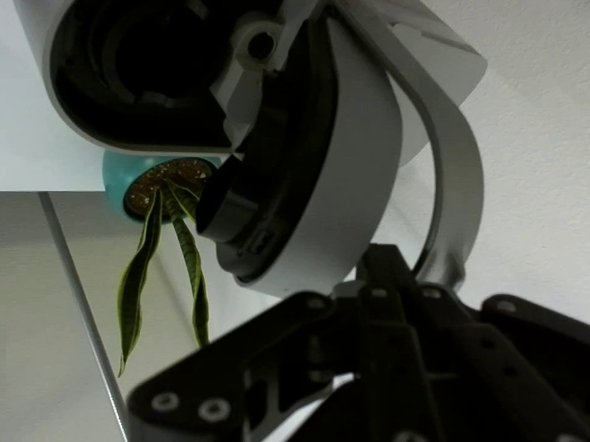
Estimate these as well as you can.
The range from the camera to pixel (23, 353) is 97.8 centimetres.
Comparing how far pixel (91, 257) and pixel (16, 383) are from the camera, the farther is pixel (91, 257).
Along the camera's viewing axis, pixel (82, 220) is 129.2 centimetres out.
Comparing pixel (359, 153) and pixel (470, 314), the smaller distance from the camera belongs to pixel (470, 314).
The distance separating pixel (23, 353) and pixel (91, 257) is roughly 31.4 centimetres.
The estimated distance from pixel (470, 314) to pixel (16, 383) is 107.0 centimetres.
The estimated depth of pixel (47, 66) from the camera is 17.8 centimetres.
